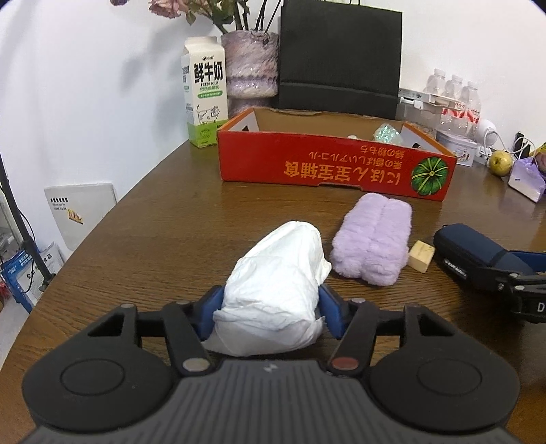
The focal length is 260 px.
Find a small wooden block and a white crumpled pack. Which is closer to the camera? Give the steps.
Small wooden block: at (422, 256), depth ≈ 19.6 cm
White crumpled pack: at (276, 290), depth ≈ 12.9 cm
Depths: 12.9 < 19.6
Closer to the camera: white crumpled pack
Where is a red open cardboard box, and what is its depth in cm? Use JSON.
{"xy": [327, 167], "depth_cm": 31.0}
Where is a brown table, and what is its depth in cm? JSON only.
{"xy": [163, 218], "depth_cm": 26.8}
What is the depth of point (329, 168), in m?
0.310
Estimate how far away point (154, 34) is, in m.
0.474
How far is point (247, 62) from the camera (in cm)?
42.2
